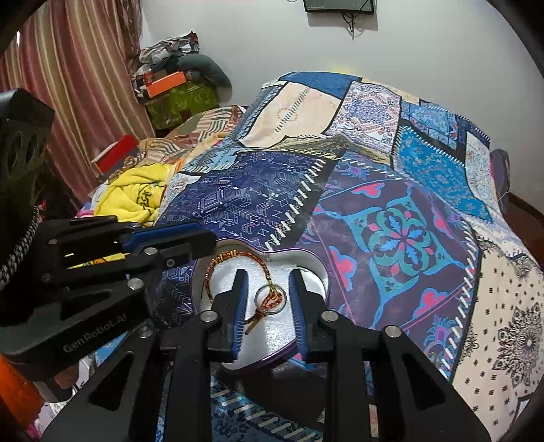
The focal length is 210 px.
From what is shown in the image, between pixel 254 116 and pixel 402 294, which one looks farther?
pixel 254 116

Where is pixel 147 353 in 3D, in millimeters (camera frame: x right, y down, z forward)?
(-40, 44, 53)

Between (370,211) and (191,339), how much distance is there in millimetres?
186

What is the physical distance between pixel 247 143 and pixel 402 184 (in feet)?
1.073

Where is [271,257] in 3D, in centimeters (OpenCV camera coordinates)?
(0.5, 2.5, 16.2)

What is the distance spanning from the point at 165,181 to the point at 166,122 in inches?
51.70

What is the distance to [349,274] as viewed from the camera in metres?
0.166

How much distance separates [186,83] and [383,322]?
5.426 ft

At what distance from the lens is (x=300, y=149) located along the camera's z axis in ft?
0.917

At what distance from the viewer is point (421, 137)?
39.3 centimetres

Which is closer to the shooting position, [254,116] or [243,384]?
[243,384]

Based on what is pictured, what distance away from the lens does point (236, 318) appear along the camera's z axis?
80 millimetres

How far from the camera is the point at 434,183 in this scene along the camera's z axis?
0.315m

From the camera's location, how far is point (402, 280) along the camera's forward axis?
148 mm

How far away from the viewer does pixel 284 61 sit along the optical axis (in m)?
1.095

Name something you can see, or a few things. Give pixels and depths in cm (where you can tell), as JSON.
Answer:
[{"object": "open tin", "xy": [272, 356], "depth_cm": 10.8}, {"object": "small clear ring", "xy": [271, 298]}, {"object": "wall-mounted screen", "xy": [340, 4]}, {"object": "bracelet", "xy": [217, 268]}]

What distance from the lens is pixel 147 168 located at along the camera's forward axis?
0.449 m

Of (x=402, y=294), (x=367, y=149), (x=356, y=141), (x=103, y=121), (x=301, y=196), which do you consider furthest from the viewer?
(x=103, y=121)
